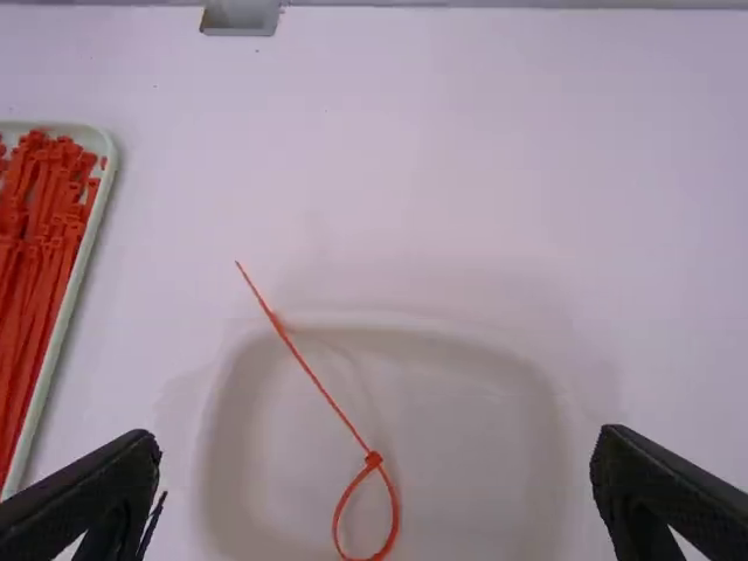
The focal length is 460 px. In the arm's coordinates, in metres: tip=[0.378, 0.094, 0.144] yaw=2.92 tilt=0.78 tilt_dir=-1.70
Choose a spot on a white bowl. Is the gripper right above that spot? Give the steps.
White bowl: pixel (491, 409)
Spot straight below the gripper: (407, 444)
Error right in the image ≈ 0.047 m
Error up in the image ≈ 0.019 m
Image right, in the arm's axes = (cos(yaw), sin(yaw)) = (cos(2.92), sin(2.92)) = (-0.976, 0.220)
Image up, in the arm's axes = (-sin(yaw), cos(yaw)) = (-0.220, -0.976)
Move = error right × image right + error up × image up = 0.047 × (-0.976, 0.220) + 0.019 × (-0.220, -0.976) = (-0.050, -0.008) m
Target = tip + move = (0.378, 0.094) + (-0.050, -0.008) = (0.328, 0.086) m
Length of the move = √((-0.050)² + (-0.008)²) = 0.051 m
Lined up (within 0.02 m)? 0.051 ≥ 0.02, so no
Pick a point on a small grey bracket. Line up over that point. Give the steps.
Small grey bracket: pixel (240, 18)
Spot straight below the gripper: (407, 444)
Error right in the image ≈ -0.129 m
Error up in the image ≈ 0.332 m
Image right, in the arm's axes = (cos(yaw), sin(yaw)) = (cos(2.92), sin(2.92)) = (-0.976, 0.220)
Image up, in the arm's axes = (-sin(yaw), cos(yaw)) = (-0.220, -0.976)
Move = error right × image right + error up × image up = -0.129 × (-0.976, 0.220) + 0.332 × (-0.220, -0.976) = (0.053, -0.352) m
Target = tip + move = (0.378, 0.094) + (0.053, -0.352) = (0.431, -0.258) m
Length of the move = √(0.053² + (-0.352)²) = 0.356 m
Lined up before the move (within 0.02 m)? 0.356 ≥ 0.02, so no
